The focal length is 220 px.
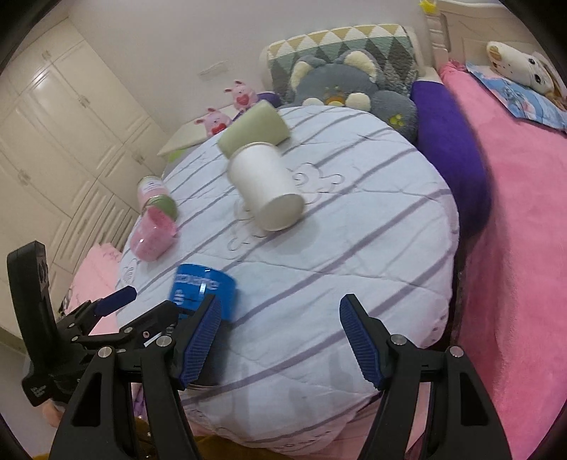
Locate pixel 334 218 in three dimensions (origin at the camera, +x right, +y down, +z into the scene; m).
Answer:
(0.057, -0.025, 0.221)

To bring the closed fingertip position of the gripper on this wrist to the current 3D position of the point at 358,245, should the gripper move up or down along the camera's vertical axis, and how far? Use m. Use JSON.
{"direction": "up", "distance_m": 0.033}

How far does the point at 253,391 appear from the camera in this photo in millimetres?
162

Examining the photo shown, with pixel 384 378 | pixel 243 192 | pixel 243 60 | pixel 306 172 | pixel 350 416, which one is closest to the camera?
pixel 384 378

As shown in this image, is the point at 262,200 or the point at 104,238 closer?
the point at 262,200

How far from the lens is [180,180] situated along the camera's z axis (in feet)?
1.37

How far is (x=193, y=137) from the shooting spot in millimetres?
1285

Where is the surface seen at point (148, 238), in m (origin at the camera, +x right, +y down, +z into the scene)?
(-0.193, -0.006, 0.280)

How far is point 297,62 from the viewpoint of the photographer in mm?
697

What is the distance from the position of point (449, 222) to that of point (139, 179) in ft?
7.17

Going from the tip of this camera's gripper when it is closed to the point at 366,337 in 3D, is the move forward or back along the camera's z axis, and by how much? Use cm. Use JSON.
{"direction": "back", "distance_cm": 5.2}

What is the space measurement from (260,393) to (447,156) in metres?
0.56

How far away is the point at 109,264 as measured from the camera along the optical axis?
2.859 feet

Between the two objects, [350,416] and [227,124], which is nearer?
[350,416]

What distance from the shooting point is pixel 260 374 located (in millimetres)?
169

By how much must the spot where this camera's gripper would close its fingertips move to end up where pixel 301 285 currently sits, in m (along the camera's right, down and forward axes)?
(0.018, 0.003, 0.070)

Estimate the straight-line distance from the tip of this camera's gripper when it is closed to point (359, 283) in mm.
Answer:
83

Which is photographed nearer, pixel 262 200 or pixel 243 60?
pixel 262 200

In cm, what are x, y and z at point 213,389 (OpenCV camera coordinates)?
(-6.7, 14.7, 17.6)

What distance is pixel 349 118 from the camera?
302mm

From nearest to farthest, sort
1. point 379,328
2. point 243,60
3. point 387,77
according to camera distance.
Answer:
point 379,328, point 387,77, point 243,60

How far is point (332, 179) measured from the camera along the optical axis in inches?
9.83

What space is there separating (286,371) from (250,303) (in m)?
0.08

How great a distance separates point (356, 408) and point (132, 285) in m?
0.38

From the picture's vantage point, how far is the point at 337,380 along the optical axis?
14.4 cm

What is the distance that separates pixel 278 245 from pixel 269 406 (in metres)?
0.16

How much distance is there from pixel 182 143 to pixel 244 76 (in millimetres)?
631
